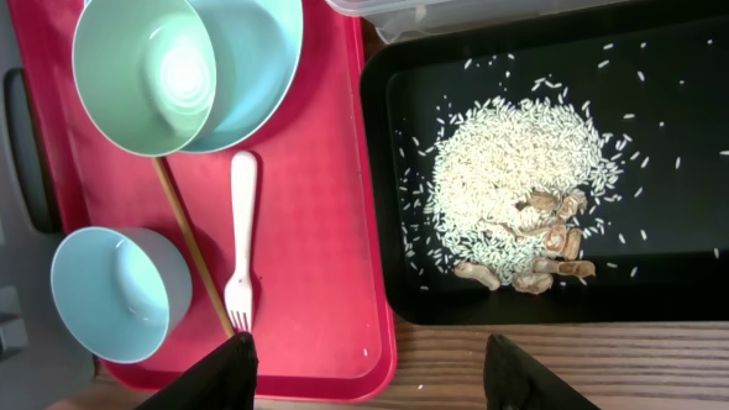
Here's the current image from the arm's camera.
The point at 96,64 lies at roughly 11.9 inches from the camera.
A string stretched from the point at 253,36 to the point at 493,108 would measure 7.2 inches.
The range from the camera to the point at 32,266 is 14.2 inches.
Looking through the camera, the point at 344,243 is about 12.6 inches away.
From the viewpoint of this photo, the point at 253,36 is 11.8 inches away.
